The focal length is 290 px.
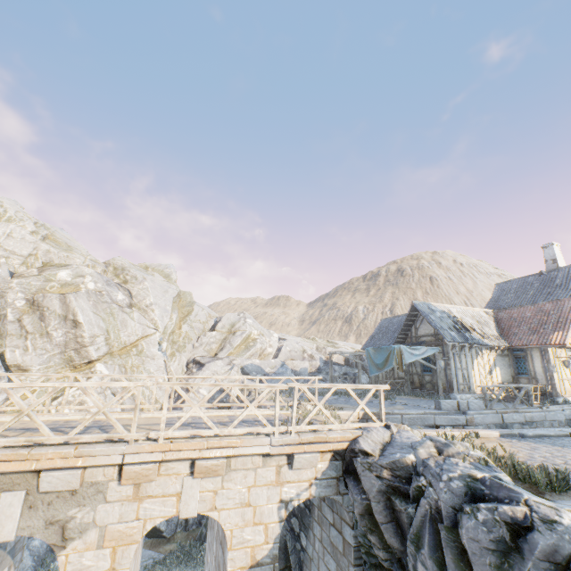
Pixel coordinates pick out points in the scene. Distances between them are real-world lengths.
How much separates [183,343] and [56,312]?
9.79 meters

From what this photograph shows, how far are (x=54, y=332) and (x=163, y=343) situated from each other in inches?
287

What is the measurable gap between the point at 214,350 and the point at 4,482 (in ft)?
71.8

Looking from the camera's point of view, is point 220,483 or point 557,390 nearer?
point 220,483

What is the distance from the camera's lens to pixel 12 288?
19.2 metres

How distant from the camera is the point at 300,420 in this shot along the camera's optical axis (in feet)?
29.9

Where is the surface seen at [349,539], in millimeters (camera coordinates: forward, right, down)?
(7035, 1572, 6255)

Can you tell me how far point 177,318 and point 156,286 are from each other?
375 cm

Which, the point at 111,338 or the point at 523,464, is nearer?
the point at 523,464

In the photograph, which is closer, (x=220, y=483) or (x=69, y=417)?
(x=220, y=483)

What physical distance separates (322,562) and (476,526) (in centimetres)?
629

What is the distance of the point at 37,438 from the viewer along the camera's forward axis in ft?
17.4

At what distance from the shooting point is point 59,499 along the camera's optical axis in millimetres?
5379

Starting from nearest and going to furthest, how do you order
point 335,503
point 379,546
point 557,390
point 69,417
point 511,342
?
point 379,546 → point 335,503 → point 69,417 → point 557,390 → point 511,342

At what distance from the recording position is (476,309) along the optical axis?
73.1 ft

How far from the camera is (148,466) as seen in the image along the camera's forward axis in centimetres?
576

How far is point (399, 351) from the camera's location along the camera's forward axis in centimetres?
1720

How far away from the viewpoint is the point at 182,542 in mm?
14336

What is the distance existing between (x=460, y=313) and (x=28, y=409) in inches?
932

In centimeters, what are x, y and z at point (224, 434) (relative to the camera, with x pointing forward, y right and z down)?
(691, -148, 360)

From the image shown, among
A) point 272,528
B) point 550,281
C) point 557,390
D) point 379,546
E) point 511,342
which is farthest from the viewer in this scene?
point 550,281

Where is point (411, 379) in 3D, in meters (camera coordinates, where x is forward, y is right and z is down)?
(20.53, 9.08, 6.77)

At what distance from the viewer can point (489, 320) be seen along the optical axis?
70.2ft
